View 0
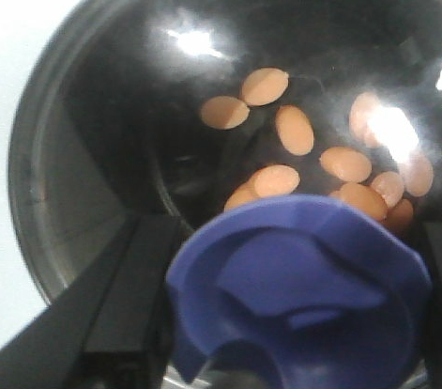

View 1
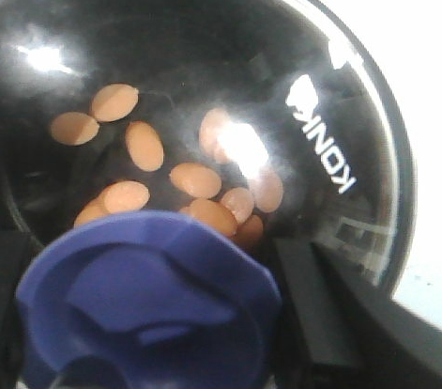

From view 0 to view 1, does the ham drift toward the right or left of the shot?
Left
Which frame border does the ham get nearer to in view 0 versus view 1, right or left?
Right
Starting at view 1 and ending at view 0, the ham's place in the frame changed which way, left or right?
Right
